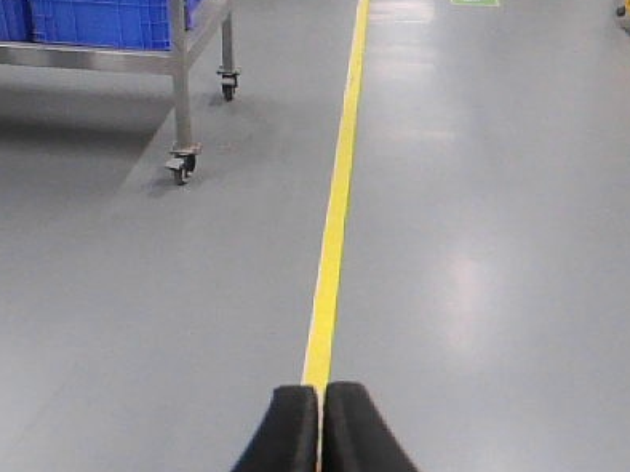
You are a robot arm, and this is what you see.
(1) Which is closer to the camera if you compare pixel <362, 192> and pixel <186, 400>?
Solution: Pixel <186, 400>
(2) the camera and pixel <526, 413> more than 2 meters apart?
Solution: No
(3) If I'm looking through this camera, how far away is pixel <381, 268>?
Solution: 2.02 meters
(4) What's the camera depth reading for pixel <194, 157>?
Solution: 2.41 meters
